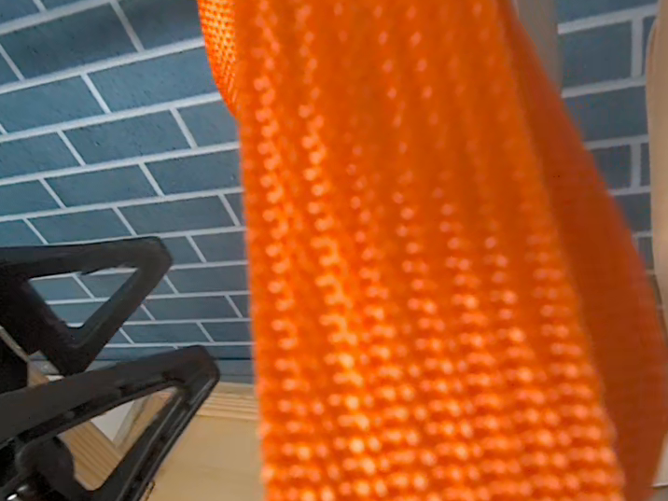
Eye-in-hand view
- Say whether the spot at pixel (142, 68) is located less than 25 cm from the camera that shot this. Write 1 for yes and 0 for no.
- 0
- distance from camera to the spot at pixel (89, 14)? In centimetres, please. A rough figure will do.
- It's about 49 cm away.
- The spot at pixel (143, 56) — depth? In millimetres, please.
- It's roughly 498 mm from the lens.
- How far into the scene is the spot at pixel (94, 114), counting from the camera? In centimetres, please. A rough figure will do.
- Maybe 55 cm.
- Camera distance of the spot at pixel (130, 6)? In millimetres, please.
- Looks like 473 mm.
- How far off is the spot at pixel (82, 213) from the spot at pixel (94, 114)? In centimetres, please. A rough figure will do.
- Around 13 cm, point to point.
